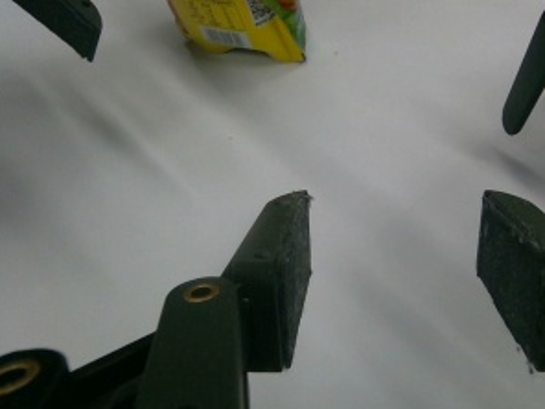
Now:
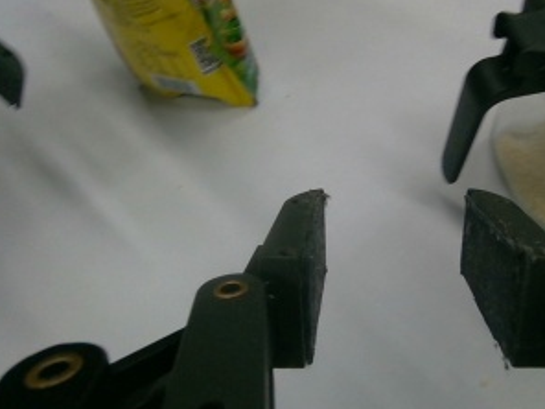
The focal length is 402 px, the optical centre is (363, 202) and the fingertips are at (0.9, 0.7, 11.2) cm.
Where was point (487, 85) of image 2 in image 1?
out of view
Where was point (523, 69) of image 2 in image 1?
out of view
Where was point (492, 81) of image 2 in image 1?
out of view
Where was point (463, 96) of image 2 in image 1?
[535, 37]
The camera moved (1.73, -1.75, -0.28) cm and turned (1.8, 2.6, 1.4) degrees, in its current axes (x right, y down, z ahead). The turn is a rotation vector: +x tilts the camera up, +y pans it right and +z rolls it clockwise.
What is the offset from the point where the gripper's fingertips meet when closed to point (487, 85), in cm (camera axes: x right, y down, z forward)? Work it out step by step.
In image 1: out of view, so can't triangulate
Depth ≈ 14.2 cm
Right of the camera = (x − centre x) × depth / focal length = (487 − 363) × 14.2 / 402 = 4.4 cm
Down from the camera = (y − centre y) × depth / focal length = (85 − 202) × 14.2 / 402 = -4.1 cm
Offset = (right, down, depth) − fingertips = (4.4, -4.1, 14.2) − (0.9, 0.7, 11.2) = (3.5, -4.8, 3.0) cm
Between the fingers? no
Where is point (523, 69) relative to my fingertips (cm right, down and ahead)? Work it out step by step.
In image 1: out of view, so can't triangulate
Depth ≈ 13.1 cm
Right of the camera = (x − centre x) × depth / focal length = (523 − 363) × 13.1 / 402 = 5.2 cm
Down from the camera = (y − centre y) × depth / focal length = (69 − 202) × 13.1 / 402 = -4.3 cm
Offset = (right, down, depth) − fingertips = (5.2, -4.3, 13.1) − (0.9, 0.7, 11.2) = (4.3, -5.0, 1.9) cm
Between the fingers? no
